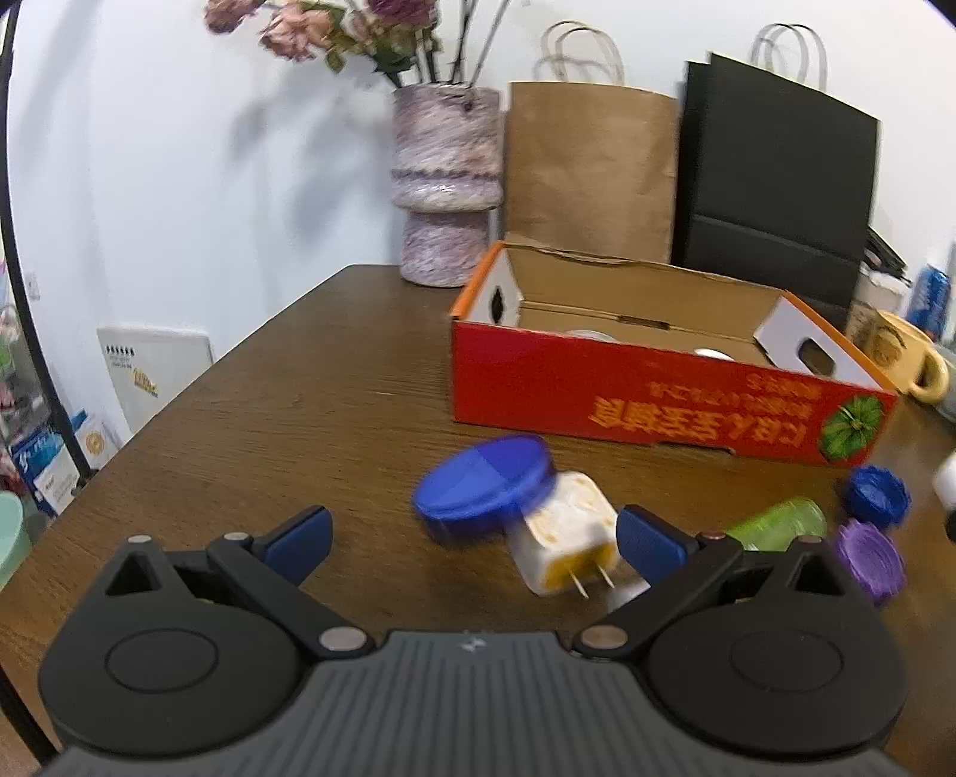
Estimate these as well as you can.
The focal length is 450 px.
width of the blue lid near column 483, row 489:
61 millimetres.
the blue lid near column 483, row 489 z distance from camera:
183 millimetres.
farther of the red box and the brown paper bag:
The brown paper bag.
